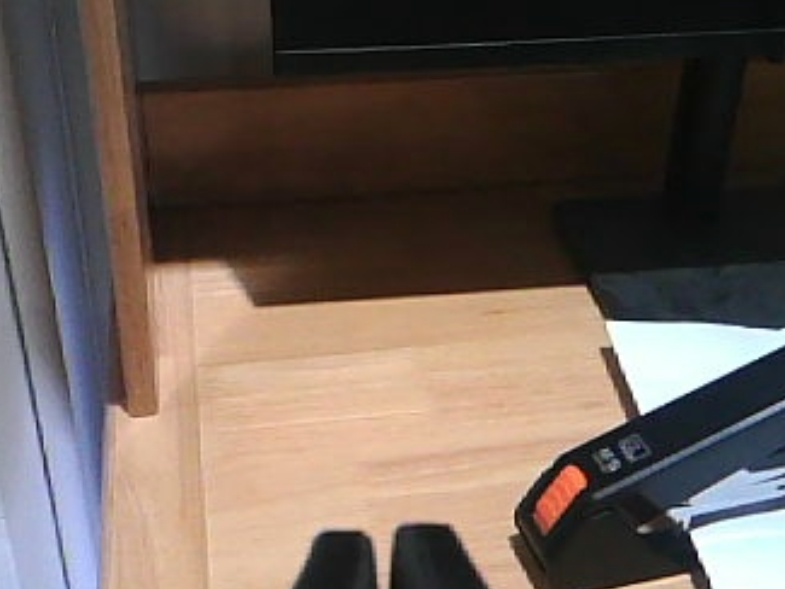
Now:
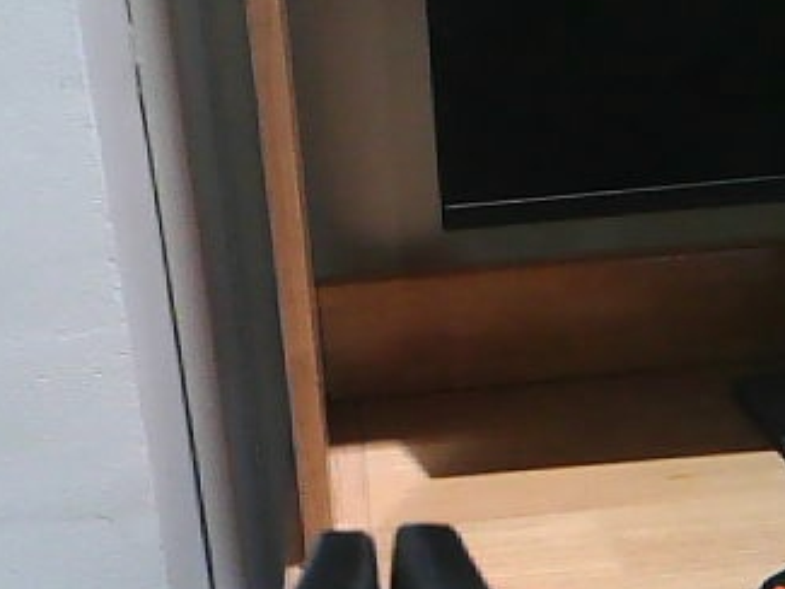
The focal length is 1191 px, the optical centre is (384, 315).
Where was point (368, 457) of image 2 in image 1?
[192, 279]
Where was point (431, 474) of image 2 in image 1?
[256, 302]
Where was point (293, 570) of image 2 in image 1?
[114, 409]
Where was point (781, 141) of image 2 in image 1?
[618, 2]
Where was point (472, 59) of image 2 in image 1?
out of view
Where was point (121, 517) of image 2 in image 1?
out of view
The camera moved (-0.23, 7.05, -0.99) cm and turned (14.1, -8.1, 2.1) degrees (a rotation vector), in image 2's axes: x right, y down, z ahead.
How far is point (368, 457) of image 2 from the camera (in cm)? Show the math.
In image 1: (192, 279)
Lens distortion: small
Without the rotation = (192, 279) rotated by (-14.1, 8.1, -2.1) degrees = (365, 579)
Disparity in y = 579 - 457 = 122 px
Pixels from centre = 579 - 315 = 264 px
Depth = (focal length · move down - pixels from centre · move ahead) / disparity = (1191 · 7.05 - 264 · (-0.99)) / 122 = (8396.55 - (-261.36)) / 122 = 8657.91 / 122 = 71.0 cm
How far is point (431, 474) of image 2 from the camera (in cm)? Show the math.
In image 1: (256, 302)
Lens distortion: small
Without the rotation = (256, 302) rotated by (-14.1, 8.1, -2.1) degrees = (430, 602)
Disparity in y = 602 - 474 = 128 px
Pixels from centre = 602 - 315 = 287 px
Depth = (focal length · move down - pixels from centre · move ahead) / disparity = (1191 · 7.05 - 287 · (-0.99)) / 128 = (8396.55 - (-284.13)) / 128 = 8680.68 / 128 = 67.8 cm
